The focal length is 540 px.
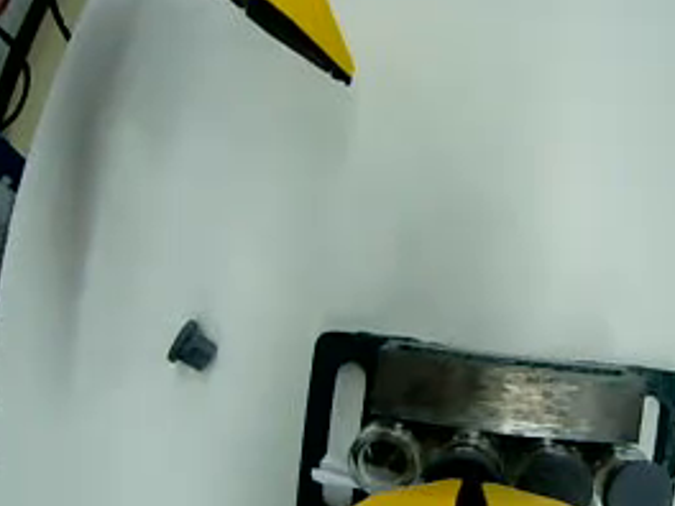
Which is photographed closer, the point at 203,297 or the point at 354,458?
the point at 354,458

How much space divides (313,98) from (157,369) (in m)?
0.132

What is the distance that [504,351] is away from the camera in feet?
0.615

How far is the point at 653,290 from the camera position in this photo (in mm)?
178

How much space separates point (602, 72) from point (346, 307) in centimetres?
14.3

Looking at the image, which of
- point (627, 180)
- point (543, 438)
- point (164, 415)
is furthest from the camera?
point (164, 415)

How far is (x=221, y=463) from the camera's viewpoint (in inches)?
8.12

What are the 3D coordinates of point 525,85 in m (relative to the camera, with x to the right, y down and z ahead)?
(0.075, -0.069, 0.205)

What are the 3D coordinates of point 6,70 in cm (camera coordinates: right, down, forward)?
(-94.4, -46.8, 123.5)

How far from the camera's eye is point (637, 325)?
0.177 meters

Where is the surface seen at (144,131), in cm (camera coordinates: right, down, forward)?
(-9.4, -5.5, 24.3)

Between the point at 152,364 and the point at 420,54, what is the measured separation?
6.85 inches

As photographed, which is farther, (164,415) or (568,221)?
(164,415)

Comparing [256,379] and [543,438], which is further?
[256,379]

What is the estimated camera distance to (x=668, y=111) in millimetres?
188

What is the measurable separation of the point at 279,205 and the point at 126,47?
132 millimetres

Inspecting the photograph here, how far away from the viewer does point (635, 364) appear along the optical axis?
175 mm

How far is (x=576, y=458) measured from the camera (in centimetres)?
12.3

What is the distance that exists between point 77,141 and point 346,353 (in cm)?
17.5

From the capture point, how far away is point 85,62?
0.865 ft

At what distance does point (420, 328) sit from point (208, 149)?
119mm

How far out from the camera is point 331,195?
21.5 cm

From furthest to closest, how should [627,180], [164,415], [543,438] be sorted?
[164,415] → [627,180] → [543,438]
